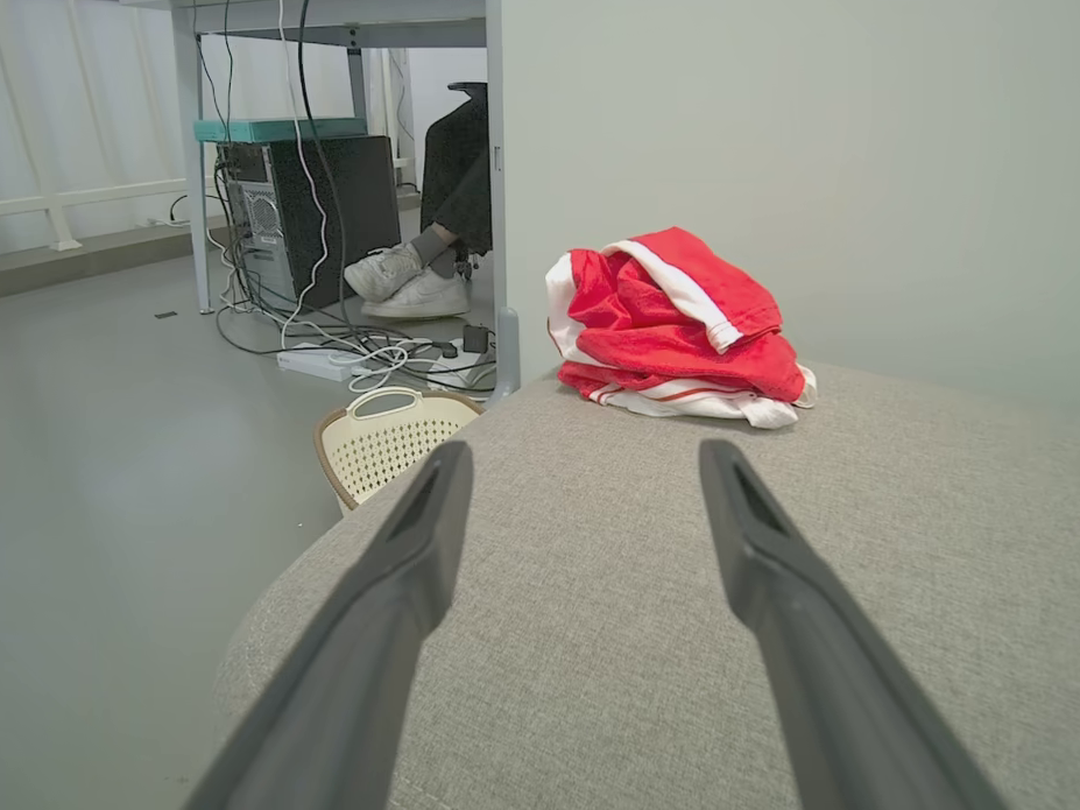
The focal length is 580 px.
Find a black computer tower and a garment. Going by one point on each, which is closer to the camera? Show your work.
Black computer tower: pixel (276, 213), depth ≈ 154.6 cm
Garment: pixel (664, 322), depth ≈ 43.6 cm
Compare the depths: 43.6 < 154.6
Closer: garment
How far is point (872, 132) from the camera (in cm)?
68.1
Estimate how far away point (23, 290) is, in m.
1.732
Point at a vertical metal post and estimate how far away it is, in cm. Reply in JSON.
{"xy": [18, 83], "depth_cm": 148.0}
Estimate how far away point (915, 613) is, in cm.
25.7
